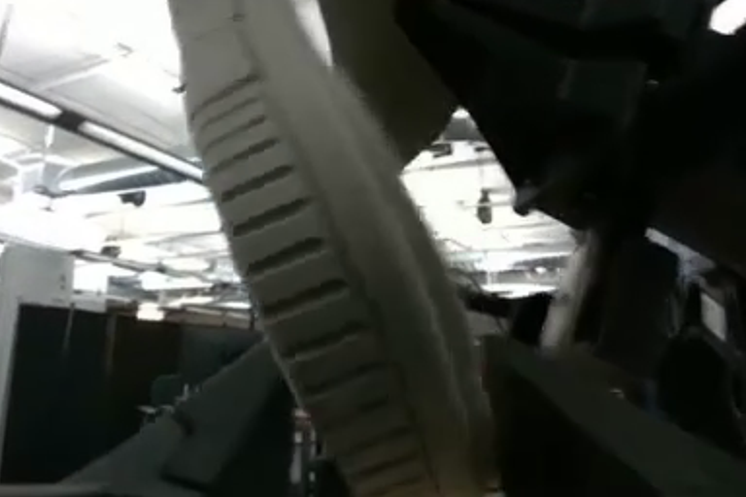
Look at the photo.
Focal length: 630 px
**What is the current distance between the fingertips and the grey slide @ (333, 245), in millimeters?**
Estimated at 35 millimeters.

